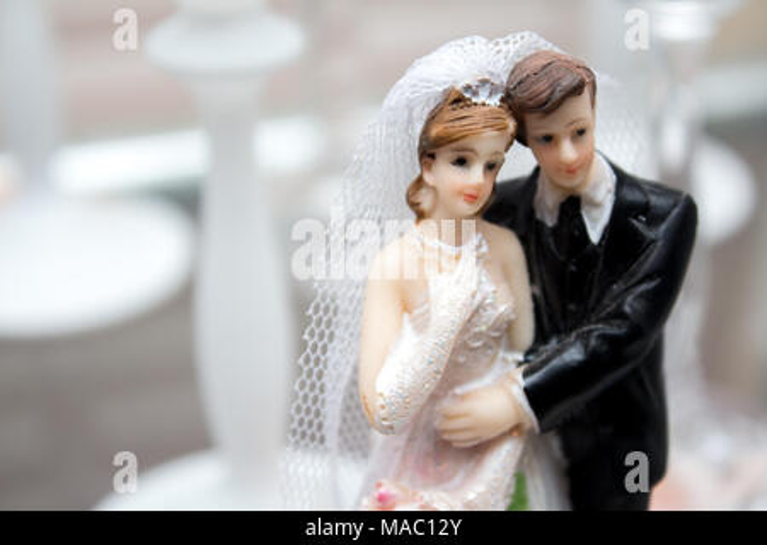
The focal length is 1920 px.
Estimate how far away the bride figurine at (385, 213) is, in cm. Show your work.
Endpoints: (618, 92), (288, 491)
Actual span ≈ 7.0 cm
Span in the image = sqrt((618 - 288)^2 + (491 - 92)^2) = 518 px
Distance from the camera = focal length * actual span / span in the image = 1920 * 7.0 / 518 = 25.9 cm
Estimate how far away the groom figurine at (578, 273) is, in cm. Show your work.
Endpoints: (555, 51), (477, 443)
Actual span ≈ 5.4 cm
Span in the image = sqrt((555 - 477)^2 + (443 - 51)^2) = 400 px
Distance from the camera = focal length * actual span / span in the image = 1920 * 5.4 / 400 = 25.9 cm
